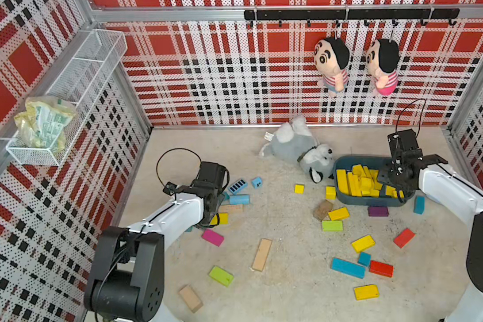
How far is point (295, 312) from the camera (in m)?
0.827
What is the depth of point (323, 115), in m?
1.273
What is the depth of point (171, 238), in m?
0.556
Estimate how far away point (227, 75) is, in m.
1.113
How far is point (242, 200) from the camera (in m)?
1.019
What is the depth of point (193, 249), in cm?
91.6
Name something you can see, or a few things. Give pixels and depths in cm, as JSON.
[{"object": "long teal block", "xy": [343, 266], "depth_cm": 89.2}, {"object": "red rectangular block", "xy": [385, 270], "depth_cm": 88.6}, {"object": "yellow block", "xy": [367, 291], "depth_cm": 84.6}, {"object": "long natural wood block", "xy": [259, 263], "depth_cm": 89.2}, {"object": "blue striped block", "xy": [239, 184], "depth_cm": 105.4}, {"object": "natural wood cube block", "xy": [190, 296], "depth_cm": 82.5}]
